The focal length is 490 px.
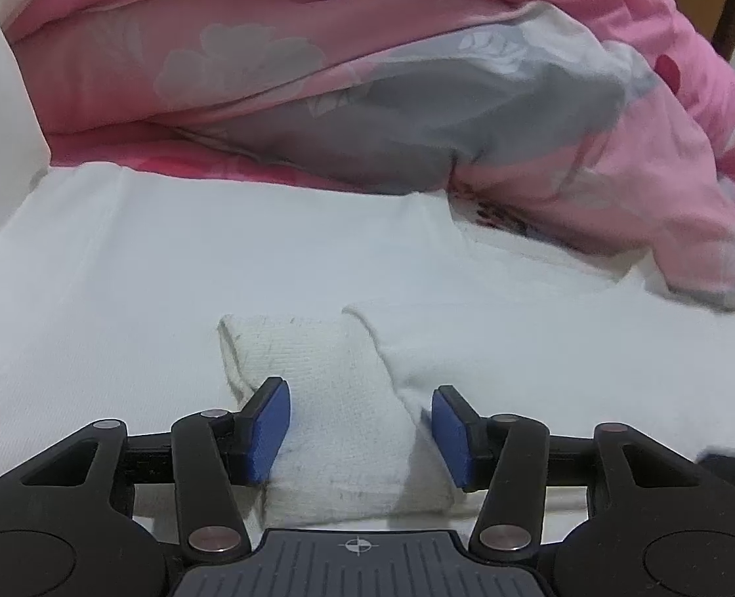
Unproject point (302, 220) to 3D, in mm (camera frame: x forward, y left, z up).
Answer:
(258, 34, 41)

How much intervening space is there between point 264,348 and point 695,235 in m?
0.35

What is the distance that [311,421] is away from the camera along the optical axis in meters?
0.14

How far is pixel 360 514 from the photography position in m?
0.12

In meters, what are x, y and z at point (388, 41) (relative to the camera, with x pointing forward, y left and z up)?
(0.284, -0.014, 0.164)

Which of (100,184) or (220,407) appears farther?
(100,184)

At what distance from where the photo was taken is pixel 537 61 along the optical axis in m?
0.28

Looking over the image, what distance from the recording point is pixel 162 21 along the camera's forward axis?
0.23 metres

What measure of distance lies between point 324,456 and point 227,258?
11.1 cm

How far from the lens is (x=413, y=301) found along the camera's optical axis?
0.734ft

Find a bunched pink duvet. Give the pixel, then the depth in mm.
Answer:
(333, 1), 263 mm

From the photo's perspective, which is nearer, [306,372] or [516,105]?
[306,372]

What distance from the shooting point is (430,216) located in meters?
0.31

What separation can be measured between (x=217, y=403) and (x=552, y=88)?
0.929ft

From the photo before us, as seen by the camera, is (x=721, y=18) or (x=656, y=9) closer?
(x=656, y=9)

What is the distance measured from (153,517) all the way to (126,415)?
0.118 feet

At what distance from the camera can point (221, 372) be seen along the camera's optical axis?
15.9cm

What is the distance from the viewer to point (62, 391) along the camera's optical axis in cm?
12.6
